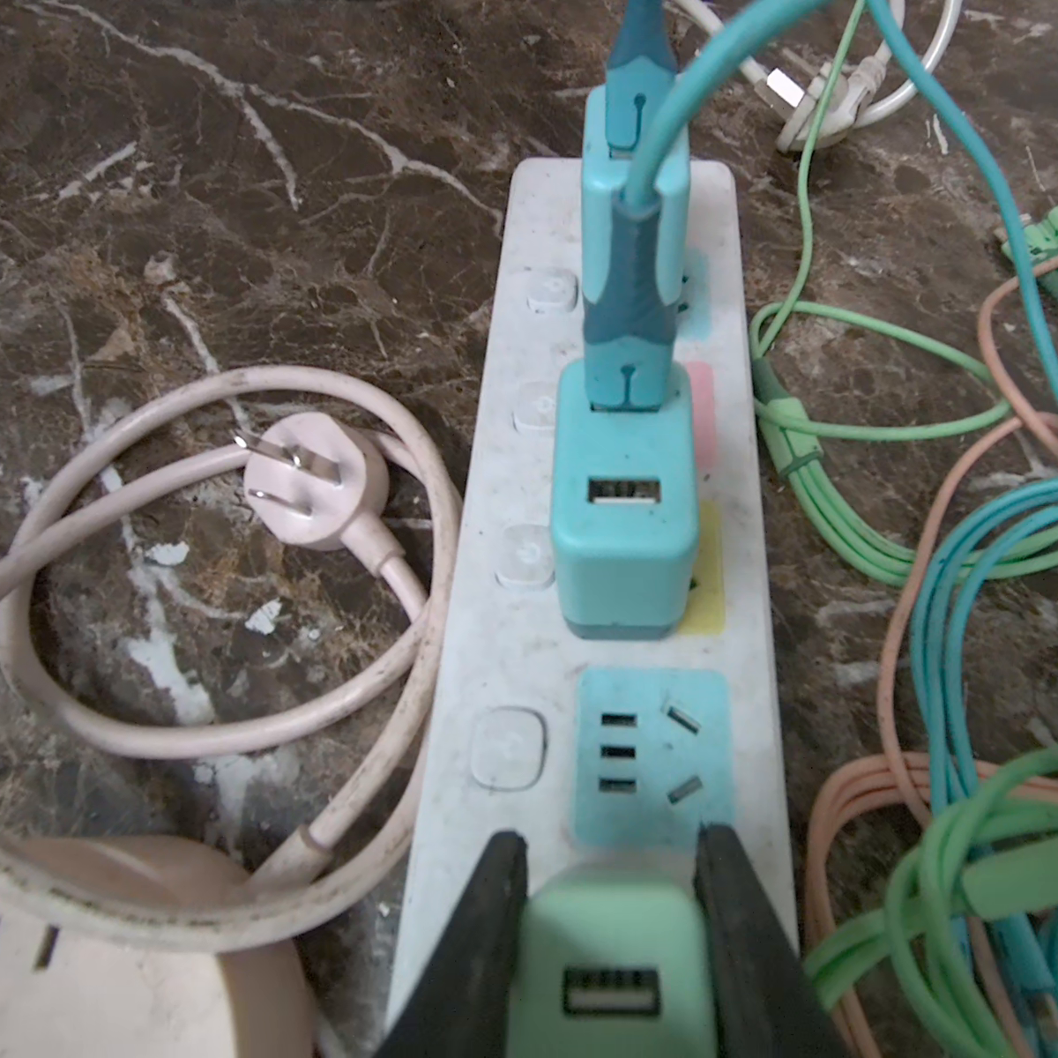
Suppose a depth-based mist overlay is applied to the picture. Which of the light green plug or the empty blue socket would be hidden more by the mist? Format: JSON Answer: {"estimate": "the empty blue socket"}
Suppose someone insists the light green plug is not farther from the camera than the empty blue socket. Are they right or wrong? Format: JSON Answer: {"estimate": "right"}
